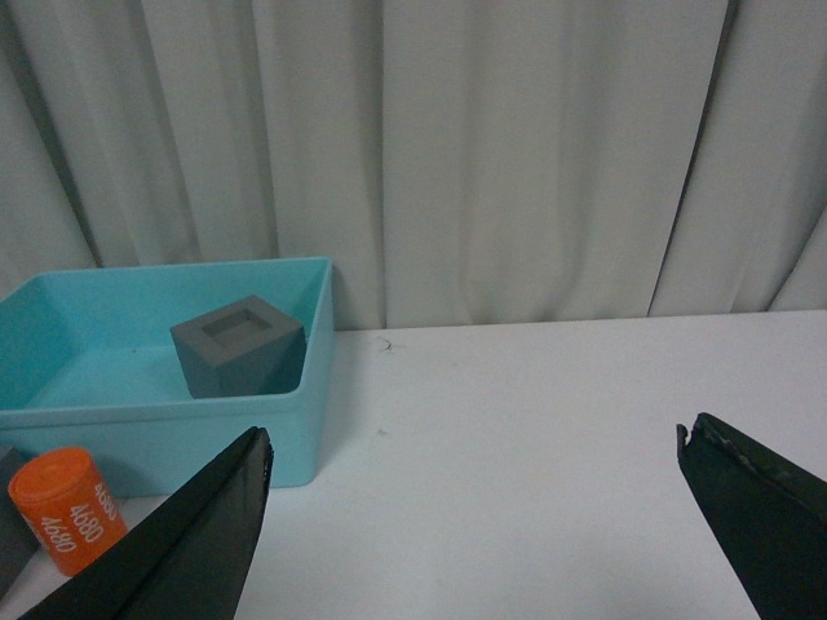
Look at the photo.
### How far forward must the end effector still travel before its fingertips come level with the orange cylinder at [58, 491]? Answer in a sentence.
The orange cylinder at [58, 491] is 0.145 meters ahead.

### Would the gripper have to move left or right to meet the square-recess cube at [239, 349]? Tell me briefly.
Should be left.

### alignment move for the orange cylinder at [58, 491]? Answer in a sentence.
I'd say 0.232 meters left and 0.186 meters down.

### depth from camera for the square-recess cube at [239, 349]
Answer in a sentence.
The square-recess cube at [239, 349] sits about 0.444 meters away.

